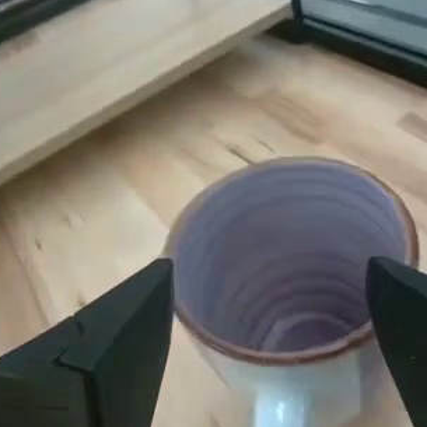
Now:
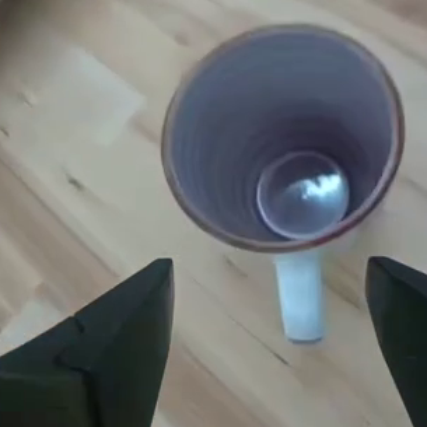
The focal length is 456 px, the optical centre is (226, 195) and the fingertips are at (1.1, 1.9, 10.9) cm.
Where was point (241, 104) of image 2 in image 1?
[262, 231]
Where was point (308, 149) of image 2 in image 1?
[325, 312]
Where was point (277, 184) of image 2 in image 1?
[288, 342]
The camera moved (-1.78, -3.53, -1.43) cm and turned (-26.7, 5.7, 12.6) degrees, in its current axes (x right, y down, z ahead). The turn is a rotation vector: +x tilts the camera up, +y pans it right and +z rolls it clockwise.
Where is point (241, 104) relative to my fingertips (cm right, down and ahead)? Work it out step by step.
Same point in image 1: (262, 231)
Lens distortion: small
Corrected for the turn = (262, 231) rotated by (26.7, -5.7, -12.6) degrees = (200, 6)
Disparity in y = 6 - 104 = -98 px
Pixels from centre = 6 - 195 = -189 px
Depth = (focal length * move down - pixels from centre * move ahead) / disparity = (456 * (-3.53) - (-189) * (-1.43)) / (-98) = (-1609.68 - 270.27) / (-98) = -1879.95 / (-98) = 19.2 cm
Right of the camera = (x - centre x) * depth / focal length = (241 - 226) * 19.2 / 456 = 0.6 cm
Down from the camera = (y - centre y) * depth / focal length = (104 - 195) * 19.2 / 456 = -3.8 cm
From the fingertips = (right, down, depth) - fingertips = (0.6, -3.8, 19.2) - (1.1, 1.9, 10.9) = (-0.5, -5.7, 8.3) cm
If I closed now, would that point be between the fingertips? no
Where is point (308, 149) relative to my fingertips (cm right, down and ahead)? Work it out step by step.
Same point in image 1: (325, 312)
Lens distortion: small
Corrected for the turn = (325, 312) rotated by (26.7, -5.7, -12.6) degrees = (277, 78)
Disparity in y = 78 - 149 = -71 px
Pixels from centre = 78 - 195 = -117 px
Depth = (focal length * move down - pixels from centre * move ahead) / disparity = (456 * (-3.53) - (-117) * (-1.43)) / (-71) = (-1609.68 - 167.31) / (-71) = -1776.99 / (-71) = 25.0 cm
Right of the camera = (x - centre x) * depth / focal length = (308 - 226) * 25.0 / 456 = 4.5 cm
Down from the camera = (y - centre y) * depth / focal length = (149 - 195) * 25.0 / 456 = -2.5 cm
From the fingertips = (right, down, depth) - fingertips = (4.5, -2.5, 25.0) - (1.1, 1.9, 10.9) = (3.4, -4.4, 14.1) cm
If I closed now, would that point be between the fingertips? no
